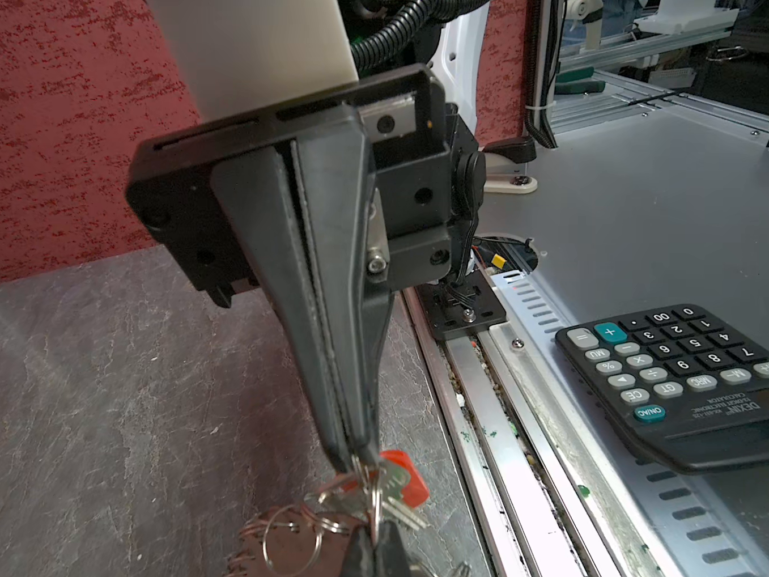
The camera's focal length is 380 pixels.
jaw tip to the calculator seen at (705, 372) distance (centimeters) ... 27
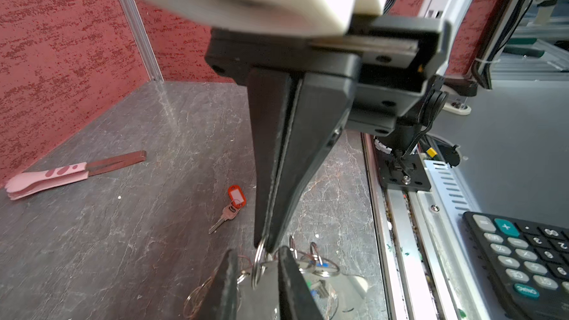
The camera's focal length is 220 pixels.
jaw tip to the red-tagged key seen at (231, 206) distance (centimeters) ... 27
